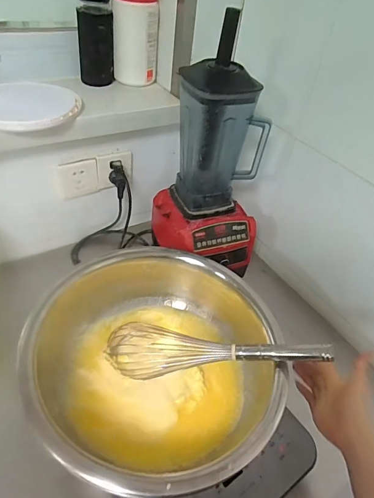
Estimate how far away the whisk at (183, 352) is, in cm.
57.5
